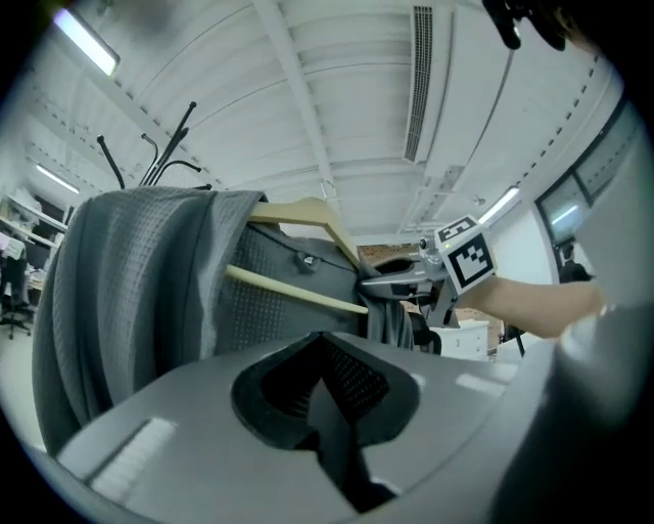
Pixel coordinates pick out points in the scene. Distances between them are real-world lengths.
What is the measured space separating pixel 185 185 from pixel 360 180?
2.79 m

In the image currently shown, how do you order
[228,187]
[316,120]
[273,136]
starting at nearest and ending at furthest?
1. [316,120]
2. [273,136]
3. [228,187]

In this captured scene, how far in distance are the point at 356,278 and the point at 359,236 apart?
10.141ft

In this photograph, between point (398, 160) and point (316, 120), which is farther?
point (398, 160)

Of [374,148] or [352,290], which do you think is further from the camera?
[374,148]

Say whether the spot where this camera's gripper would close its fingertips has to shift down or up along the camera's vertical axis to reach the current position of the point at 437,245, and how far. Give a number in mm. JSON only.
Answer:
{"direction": "up", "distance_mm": 71}

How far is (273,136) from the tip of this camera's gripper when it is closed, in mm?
1950

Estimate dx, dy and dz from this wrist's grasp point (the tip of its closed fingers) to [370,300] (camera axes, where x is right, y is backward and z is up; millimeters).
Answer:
(63, -104, -7)

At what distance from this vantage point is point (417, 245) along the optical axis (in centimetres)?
286.0

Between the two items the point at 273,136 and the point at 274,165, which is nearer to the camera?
the point at 273,136

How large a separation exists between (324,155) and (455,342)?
3379 mm

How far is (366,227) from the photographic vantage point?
10.651 feet

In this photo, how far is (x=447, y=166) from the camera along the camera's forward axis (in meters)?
1.24

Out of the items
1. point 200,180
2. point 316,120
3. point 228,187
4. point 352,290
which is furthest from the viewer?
point 228,187

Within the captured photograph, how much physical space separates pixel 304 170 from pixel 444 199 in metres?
2.16

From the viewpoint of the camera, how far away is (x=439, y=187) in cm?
193.2

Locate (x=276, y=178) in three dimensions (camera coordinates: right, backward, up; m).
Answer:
(-0.636, -2.001, 1.139)

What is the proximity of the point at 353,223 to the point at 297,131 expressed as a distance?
6.859ft

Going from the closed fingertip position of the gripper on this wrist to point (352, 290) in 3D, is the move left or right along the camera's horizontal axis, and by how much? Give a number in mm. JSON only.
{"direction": "right", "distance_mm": 35}

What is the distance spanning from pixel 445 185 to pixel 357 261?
8.832ft

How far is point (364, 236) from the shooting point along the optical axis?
315.1 cm

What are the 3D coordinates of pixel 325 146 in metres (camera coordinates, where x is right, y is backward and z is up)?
(0.047, -1.533, 1.276)

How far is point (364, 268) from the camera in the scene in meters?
0.23

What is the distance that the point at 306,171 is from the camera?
1891mm

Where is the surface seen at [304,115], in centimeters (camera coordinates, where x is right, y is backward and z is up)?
(-14.9, -104.3, 124.2)

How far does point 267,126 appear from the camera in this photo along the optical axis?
1.26 meters

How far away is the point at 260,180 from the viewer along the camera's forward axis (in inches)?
79.45
